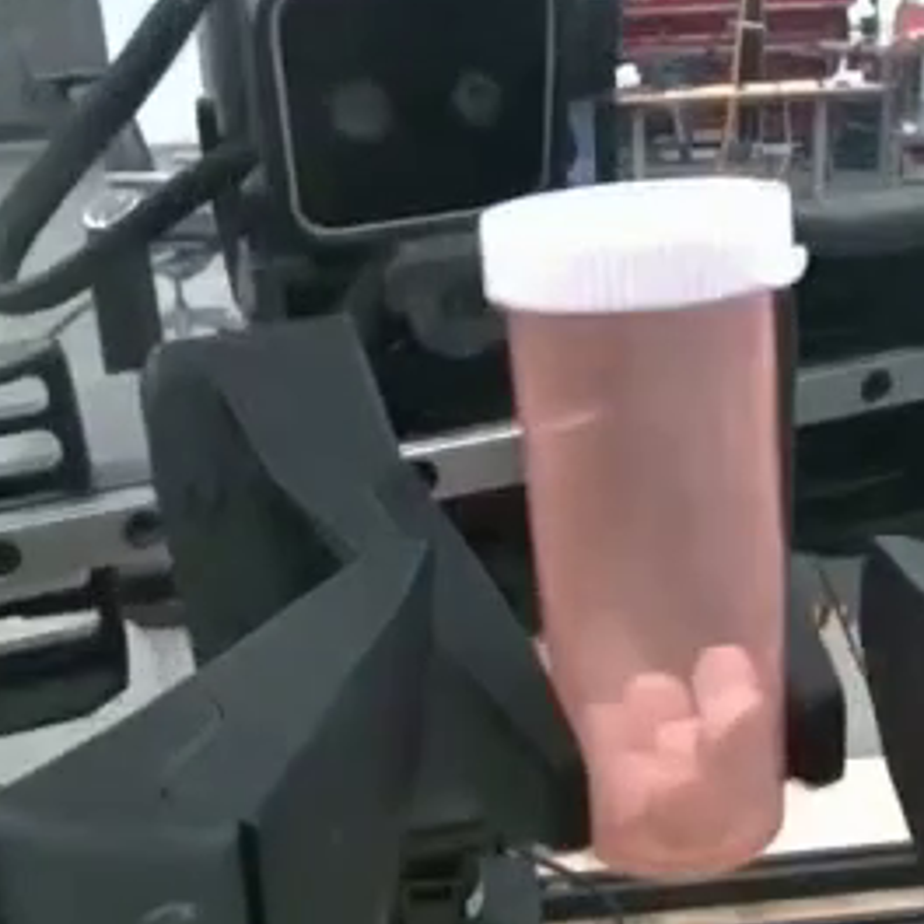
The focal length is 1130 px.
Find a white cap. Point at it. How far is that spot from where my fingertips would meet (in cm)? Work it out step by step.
Where the fingertips would meet: at (635, 585), depth ≈ 10.9 cm
White cap: at (638, 243), depth ≈ 9.7 cm
Ahead = object depth - fingertip depth = 9.7 - 10.9 = -1.2 cm
Right of the fingertips ≈ -0.1 cm
Down from the fingertips ≈ -3.1 cm
Distance = √(ahead² + right² + down²) = √((-1.2)² + (-0.1)² + (-3.1)²) = 3.3 cm
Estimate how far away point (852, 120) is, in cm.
545.0
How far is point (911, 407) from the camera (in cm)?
20.1
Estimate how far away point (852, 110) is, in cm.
542.8
